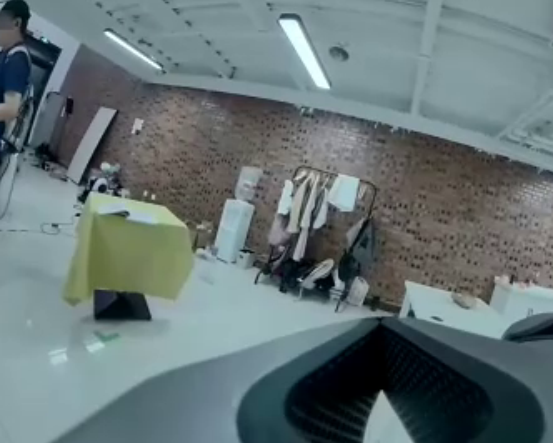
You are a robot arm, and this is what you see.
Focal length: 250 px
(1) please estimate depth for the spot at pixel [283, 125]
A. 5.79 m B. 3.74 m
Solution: B. 3.74 m
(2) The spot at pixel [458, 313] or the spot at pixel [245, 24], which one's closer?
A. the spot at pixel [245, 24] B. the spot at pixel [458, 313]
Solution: B. the spot at pixel [458, 313]
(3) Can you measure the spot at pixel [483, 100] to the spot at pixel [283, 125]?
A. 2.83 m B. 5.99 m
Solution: A. 2.83 m
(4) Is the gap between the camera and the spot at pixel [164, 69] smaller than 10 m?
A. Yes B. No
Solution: A. Yes
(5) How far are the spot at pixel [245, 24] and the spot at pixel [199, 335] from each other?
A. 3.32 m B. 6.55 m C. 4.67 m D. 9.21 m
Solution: A. 3.32 m
